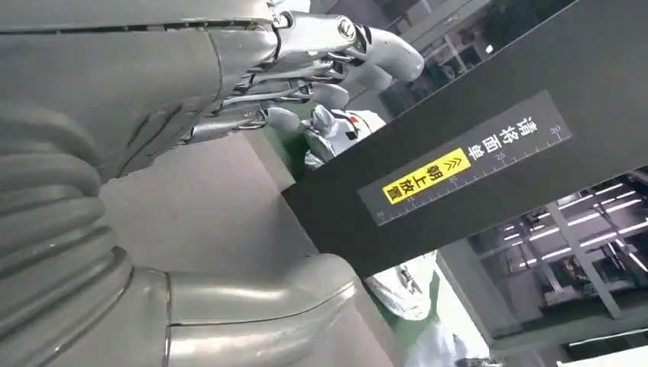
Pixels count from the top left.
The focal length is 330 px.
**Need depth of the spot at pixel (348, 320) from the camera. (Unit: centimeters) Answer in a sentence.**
The z-distance from the camera to the spot at pixel (348, 320) is 40.8 centimeters.

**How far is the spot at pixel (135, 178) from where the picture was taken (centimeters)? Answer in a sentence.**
The camera is separated from the spot at pixel (135, 178) by 25.8 centimeters.

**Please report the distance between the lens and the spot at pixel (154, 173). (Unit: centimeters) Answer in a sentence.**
The camera sees the spot at pixel (154, 173) at a depth of 27.6 centimeters.

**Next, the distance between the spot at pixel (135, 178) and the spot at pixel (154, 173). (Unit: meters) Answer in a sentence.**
The spot at pixel (135, 178) and the spot at pixel (154, 173) are 0.020 meters apart.

